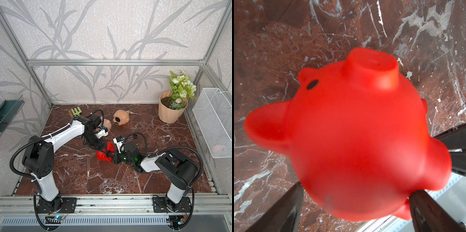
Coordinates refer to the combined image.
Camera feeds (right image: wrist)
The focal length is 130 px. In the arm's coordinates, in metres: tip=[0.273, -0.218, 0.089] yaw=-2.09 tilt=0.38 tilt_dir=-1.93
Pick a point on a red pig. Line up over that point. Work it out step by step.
Red pig: pixel (357, 131)
Spot straight below the gripper: (332, 133)
Gap right in the picture ~ -0.004 m
Gap up in the picture ~ 0.053 m
Picture right, in the arm's axes = (cos(yaw), sin(yaw)) = (cos(-2.09), sin(-2.09)) = (-0.496, -0.868)
Picture up, in the arm's axes = (-sin(yaw), cos(yaw)) = (0.868, -0.496)
Move = gap right * picture right + gap up * picture up = -0.004 * (-0.496, -0.868) + 0.053 * (0.868, -0.496) = (0.048, -0.023) m
New position = tip + move = (0.273, -0.218) + (0.048, -0.023) = (0.321, -0.241) m
Distance to move = sqrt(0.048**2 + (-0.023)**2) = 0.053 m
Lined up to begin with (within 0.02 m)? 0.053 >= 0.02, so no
